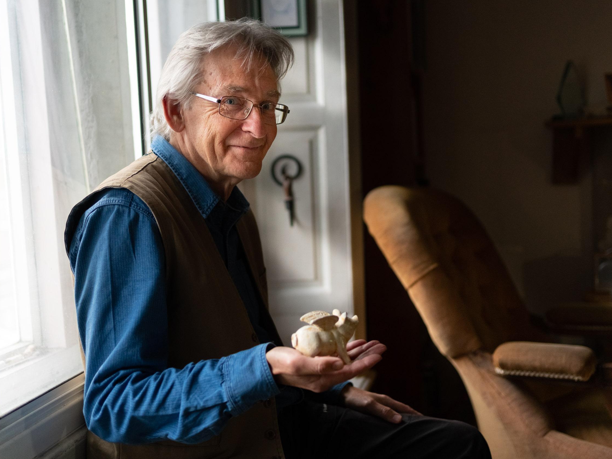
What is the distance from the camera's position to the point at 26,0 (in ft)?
3.57

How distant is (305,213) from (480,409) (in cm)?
81

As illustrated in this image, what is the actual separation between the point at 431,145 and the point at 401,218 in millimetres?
1439

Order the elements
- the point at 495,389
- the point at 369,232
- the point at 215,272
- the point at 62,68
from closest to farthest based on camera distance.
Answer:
the point at 215,272 → the point at 62,68 → the point at 495,389 → the point at 369,232

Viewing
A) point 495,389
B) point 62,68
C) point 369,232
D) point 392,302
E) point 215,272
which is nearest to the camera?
point 215,272

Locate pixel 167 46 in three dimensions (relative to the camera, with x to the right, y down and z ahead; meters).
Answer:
(-0.41, -0.54, 1.71)

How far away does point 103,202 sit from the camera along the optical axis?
0.89 metres

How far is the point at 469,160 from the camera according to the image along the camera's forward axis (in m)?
2.98

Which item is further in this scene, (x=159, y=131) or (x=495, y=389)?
(x=495, y=389)

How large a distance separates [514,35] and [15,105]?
2.48 m

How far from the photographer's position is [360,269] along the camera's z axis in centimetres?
204

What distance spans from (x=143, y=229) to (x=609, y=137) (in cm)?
256

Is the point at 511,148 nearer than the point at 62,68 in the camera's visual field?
No

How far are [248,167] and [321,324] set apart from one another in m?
0.38

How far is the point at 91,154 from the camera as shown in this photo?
130 cm

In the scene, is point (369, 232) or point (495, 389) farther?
point (369, 232)

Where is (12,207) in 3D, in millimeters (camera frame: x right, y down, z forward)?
(-532, -40, 1059)

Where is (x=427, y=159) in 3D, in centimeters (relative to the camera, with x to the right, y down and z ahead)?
(62, -36, 303)

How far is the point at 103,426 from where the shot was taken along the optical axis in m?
0.84

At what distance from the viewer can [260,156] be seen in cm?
109

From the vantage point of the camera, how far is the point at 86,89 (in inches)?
50.7

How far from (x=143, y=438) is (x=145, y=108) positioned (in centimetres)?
88

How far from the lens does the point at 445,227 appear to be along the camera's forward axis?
193cm
